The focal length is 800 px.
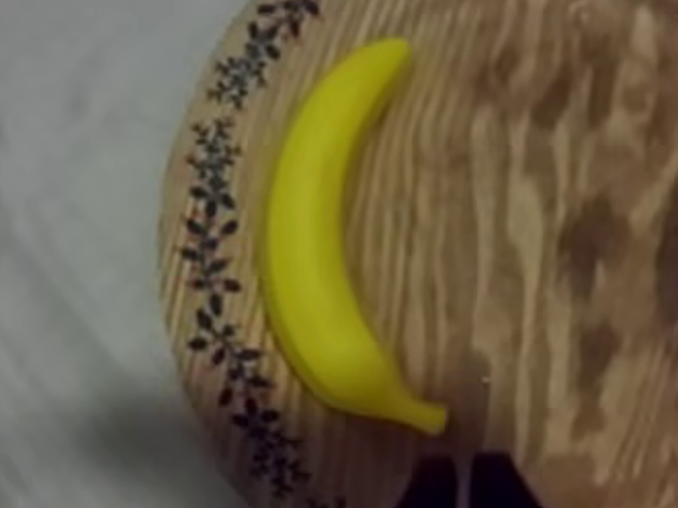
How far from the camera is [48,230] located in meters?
0.364

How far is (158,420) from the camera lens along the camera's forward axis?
342mm

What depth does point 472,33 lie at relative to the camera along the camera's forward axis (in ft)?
1.084

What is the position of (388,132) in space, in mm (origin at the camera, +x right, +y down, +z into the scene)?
(20, -51, 332)

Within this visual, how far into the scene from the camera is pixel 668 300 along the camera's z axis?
11.84 inches

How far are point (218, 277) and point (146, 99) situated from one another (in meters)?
0.096

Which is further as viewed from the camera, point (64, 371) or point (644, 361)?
point (64, 371)

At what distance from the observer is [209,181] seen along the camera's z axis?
33.6 centimetres

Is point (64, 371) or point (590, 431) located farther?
point (64, 371)

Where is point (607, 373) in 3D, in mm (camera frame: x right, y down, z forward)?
(107, 48, 303)

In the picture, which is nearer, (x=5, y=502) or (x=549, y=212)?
(x=549, y=212)

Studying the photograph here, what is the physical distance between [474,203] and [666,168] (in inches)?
3.23

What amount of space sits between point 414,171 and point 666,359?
0.130 m

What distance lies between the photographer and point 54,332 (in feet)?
1.174

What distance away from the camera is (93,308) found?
355 mm

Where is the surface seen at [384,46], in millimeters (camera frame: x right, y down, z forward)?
(18, -89, 330)

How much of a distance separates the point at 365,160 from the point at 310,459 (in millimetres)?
126

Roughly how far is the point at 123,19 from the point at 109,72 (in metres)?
0.028

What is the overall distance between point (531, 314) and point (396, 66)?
4.64 inches

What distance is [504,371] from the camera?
12.31 inches

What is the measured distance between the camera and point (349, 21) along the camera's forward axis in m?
0.336
